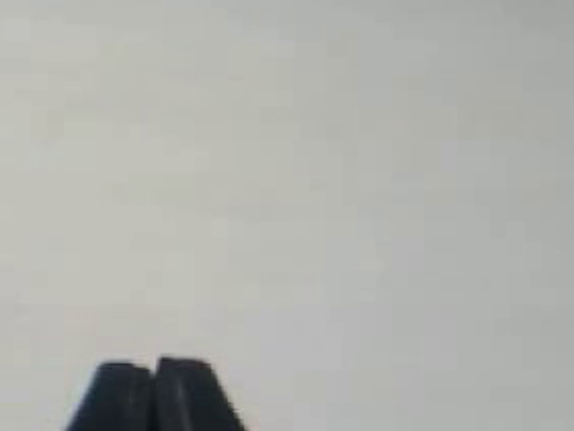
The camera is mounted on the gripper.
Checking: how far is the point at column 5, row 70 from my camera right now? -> About 0.508 m from the camera.
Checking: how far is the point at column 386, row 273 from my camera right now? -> About 0.423 m from the camera.
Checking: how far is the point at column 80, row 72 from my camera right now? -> About 0.516 m from the camera.
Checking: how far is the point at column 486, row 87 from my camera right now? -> About 0.559 m from the camera.
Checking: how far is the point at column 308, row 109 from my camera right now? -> About 0.516 m from the camera.
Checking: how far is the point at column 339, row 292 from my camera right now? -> About 0.409 m from the camera.
